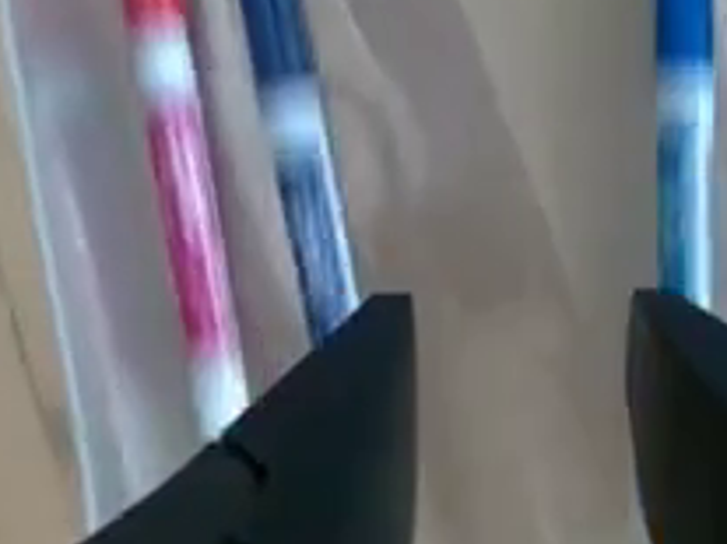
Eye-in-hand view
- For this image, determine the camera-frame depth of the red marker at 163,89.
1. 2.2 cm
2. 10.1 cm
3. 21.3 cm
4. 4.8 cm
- 3.
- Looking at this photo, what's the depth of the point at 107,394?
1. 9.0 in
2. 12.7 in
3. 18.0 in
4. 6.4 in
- 1.
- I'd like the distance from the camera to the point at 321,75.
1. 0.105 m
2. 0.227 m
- 2.
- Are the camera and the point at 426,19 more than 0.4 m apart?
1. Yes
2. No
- 2.
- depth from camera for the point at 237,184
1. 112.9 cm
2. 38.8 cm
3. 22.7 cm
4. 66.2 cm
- 3.
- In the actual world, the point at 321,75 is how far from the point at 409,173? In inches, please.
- 1.0 in
